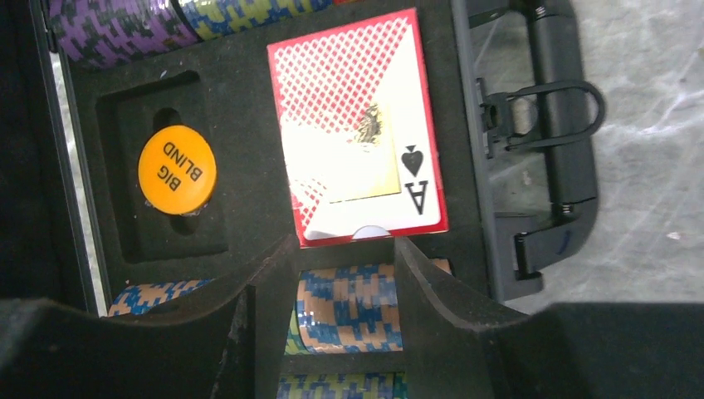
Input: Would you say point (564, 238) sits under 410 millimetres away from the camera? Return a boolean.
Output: True
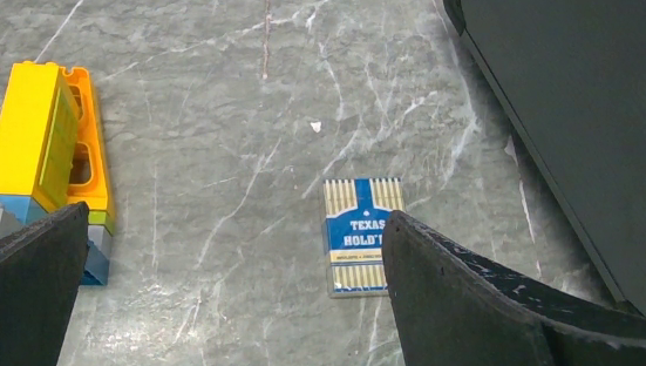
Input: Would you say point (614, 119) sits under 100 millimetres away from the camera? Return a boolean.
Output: False
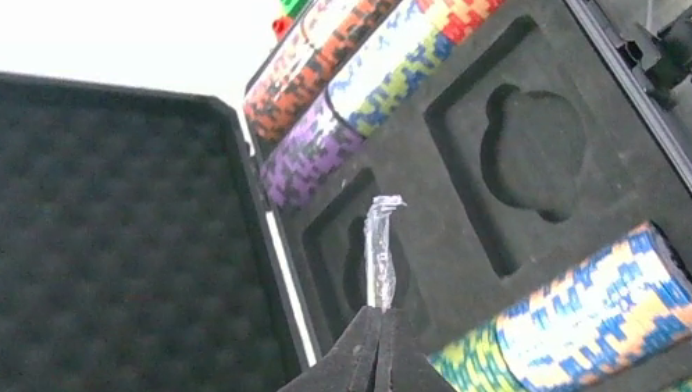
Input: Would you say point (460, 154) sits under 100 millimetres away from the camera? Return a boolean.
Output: False
